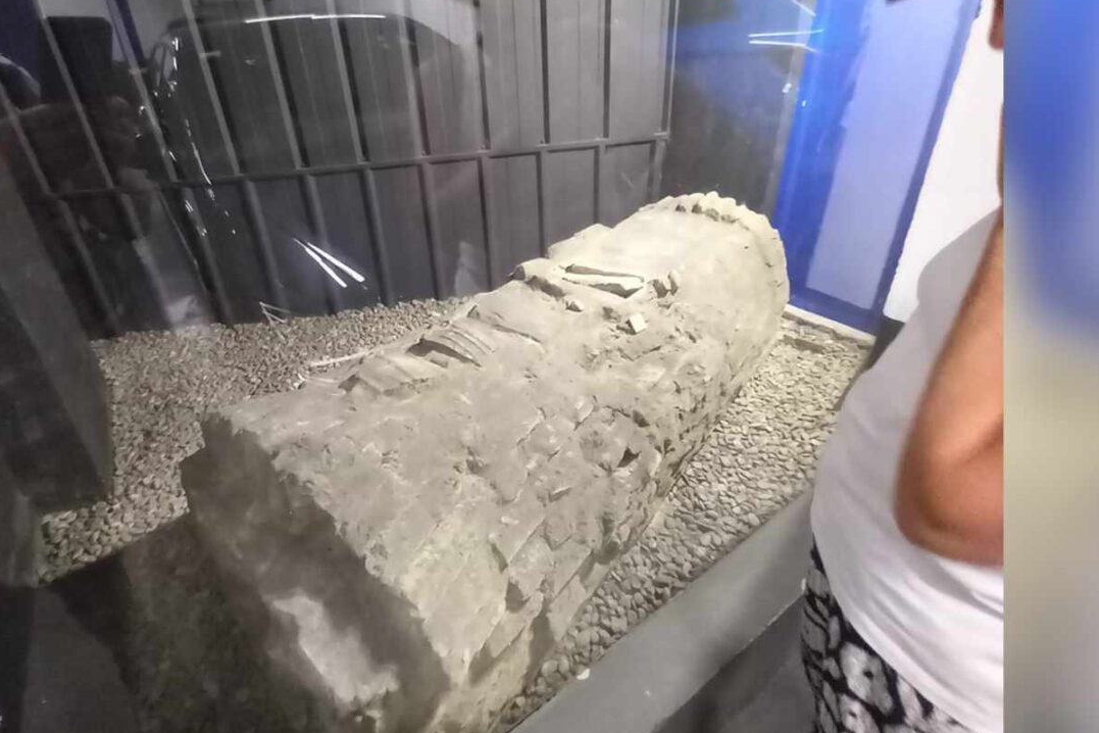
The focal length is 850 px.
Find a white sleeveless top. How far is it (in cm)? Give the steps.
Pixel: (868, 540)
Edge pixels: (928, 264), (928, 698)
Span in pixels = 698 - 264 = 434 px
Real span ≈ 50.0 cm
Depth = focal length · real span / span in pixels = 850 · 50.0 / 434 = 97.9 cm
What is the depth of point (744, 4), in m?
1.132
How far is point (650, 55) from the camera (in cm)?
116.0
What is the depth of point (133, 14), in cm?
99.1
